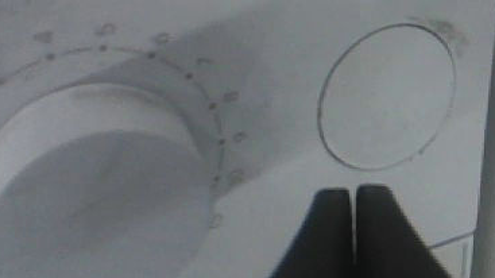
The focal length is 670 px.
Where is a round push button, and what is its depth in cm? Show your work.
Location: (387, 96)
Endpoints: (329, 155), (444, 41)
Apparent size = sqrt((444 - 329)^2 + (155 - 41)^2) = 162 px
Real size: about 3.6 cm
Depth = focal length * real size / apparent size = 670 * 3.6 / 162 = 14.9 cm
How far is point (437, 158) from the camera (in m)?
0.163
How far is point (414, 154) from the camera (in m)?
0.159
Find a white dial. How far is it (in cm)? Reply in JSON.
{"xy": [96, 193], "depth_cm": 10.9}
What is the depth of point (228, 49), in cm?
12.7
